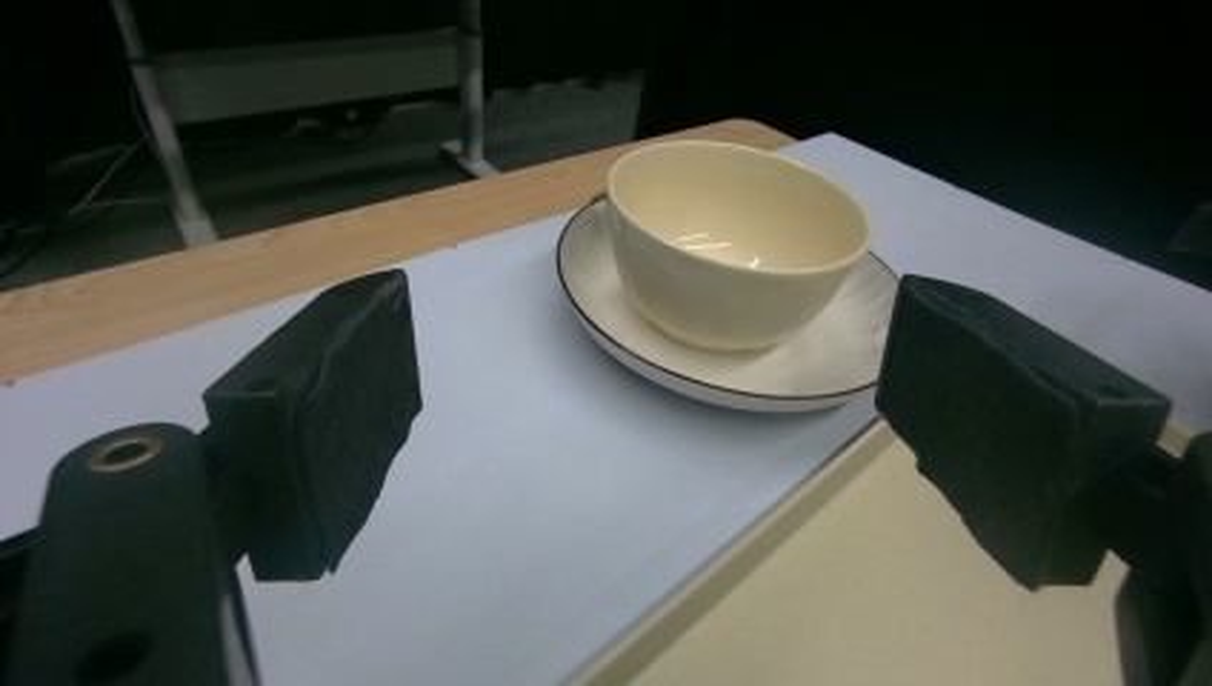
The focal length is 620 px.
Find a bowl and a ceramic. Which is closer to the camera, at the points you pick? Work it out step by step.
Bowl: pixel (738, 227), depth ≈ 34.3 cm
Ceramic: pixel (810, 373), depth ≈ 29.7 cm
Depths: 29.7 < 34.3
Closer to the camera: ceramic
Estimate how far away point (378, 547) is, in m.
0.212
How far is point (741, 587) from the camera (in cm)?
21.4
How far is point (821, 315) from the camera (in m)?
0.337
